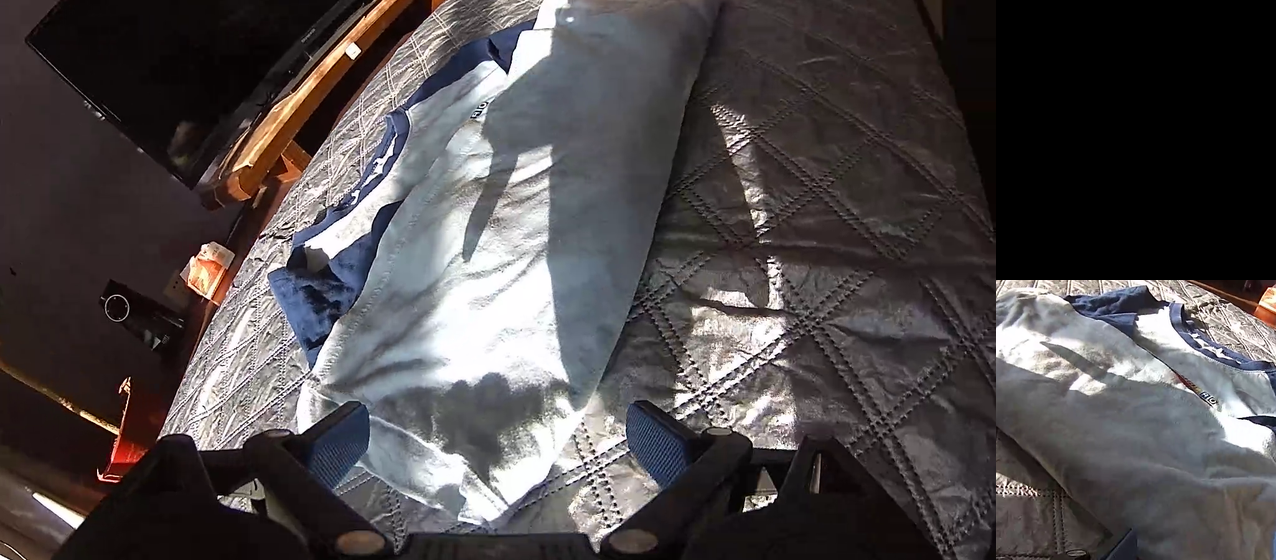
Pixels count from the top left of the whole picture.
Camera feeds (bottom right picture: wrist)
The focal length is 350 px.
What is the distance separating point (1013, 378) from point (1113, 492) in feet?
0.43

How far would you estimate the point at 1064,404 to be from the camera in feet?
0.90

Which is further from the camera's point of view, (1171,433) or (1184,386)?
(1184,386)

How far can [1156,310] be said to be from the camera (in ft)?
1.59

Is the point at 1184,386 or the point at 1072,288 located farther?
the point at 1072,288

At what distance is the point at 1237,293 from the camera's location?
115.0cm

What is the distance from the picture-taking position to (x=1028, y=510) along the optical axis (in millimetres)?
219

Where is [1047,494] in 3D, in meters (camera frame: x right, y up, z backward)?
(-0.061, -0.048, -0.232)

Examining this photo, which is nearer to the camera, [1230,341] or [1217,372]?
[1217,372]

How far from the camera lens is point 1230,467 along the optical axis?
27.4 cm

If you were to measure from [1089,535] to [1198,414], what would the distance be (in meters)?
0.15

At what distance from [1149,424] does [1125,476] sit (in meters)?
0.08

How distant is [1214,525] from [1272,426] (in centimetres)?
15.6

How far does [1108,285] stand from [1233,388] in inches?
11.54

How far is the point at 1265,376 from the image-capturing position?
0.41 meters

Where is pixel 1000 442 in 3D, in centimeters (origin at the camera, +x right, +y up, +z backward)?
(-10.3, -1.5, -25.6)

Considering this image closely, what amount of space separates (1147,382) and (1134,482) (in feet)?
0.46

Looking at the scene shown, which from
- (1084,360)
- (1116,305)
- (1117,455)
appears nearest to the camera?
(1117,455)

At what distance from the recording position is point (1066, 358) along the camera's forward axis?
32.9 cm

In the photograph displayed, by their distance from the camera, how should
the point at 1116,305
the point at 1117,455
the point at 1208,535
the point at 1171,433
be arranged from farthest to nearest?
1. the point at 1116,305
2. the point at 1171,433
3. the point at 1117,455
4. the point at 1208,535

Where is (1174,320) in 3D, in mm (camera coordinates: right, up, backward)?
(48, 135, -467)

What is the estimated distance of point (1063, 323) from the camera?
391 millimetres

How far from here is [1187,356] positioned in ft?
1.33
